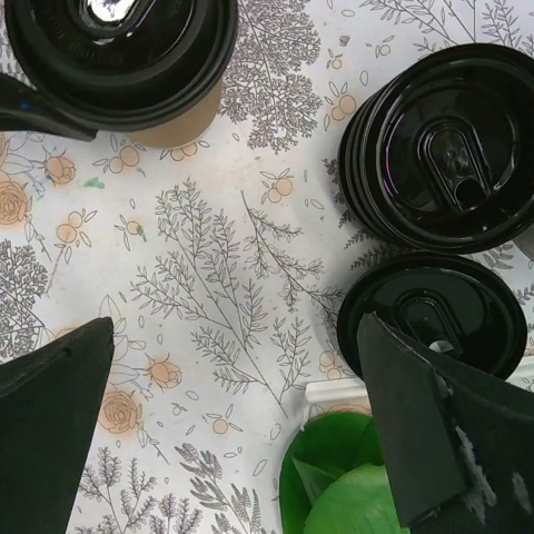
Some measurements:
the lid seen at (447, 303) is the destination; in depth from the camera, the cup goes farther
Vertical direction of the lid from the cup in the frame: down
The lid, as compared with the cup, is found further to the right in the image.
